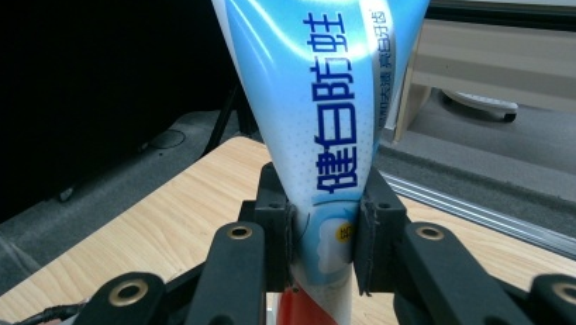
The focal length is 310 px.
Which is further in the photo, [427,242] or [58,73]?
[58,73]

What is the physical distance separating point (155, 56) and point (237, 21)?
60.77 inches

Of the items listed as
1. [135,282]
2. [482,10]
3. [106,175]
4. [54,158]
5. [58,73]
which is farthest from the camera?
[106,175]

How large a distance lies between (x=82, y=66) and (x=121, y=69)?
0.508 ft

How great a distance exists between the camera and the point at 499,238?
0.378 metres

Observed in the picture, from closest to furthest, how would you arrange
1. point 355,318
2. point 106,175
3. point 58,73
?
point 355,318 → point 58,73 → point 106,175

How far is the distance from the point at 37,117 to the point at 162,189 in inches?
39.12

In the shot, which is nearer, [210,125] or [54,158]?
[54,158]

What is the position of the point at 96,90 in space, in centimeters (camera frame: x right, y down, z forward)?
(-79.2, -29.7, 126.5)

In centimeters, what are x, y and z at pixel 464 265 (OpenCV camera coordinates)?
(3.5, 2.0, 6.0)

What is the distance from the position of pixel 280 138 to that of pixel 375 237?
3.4 centimetres

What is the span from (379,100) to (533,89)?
4.610 feet

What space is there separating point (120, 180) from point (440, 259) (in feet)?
5.396

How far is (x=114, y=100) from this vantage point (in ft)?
4.426

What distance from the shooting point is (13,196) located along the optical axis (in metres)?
1.185

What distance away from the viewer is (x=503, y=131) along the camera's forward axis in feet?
5.132

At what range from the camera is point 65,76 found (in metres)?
1.154

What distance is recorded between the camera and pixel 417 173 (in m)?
1.411

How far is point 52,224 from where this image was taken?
4.180 feet

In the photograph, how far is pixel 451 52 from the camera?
1.237 metres

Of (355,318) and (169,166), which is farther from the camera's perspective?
(169,166)

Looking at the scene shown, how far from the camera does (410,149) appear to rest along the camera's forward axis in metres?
1.493

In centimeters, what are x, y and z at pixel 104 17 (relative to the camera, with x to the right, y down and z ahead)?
(-70.6, -56.0, 117.9)
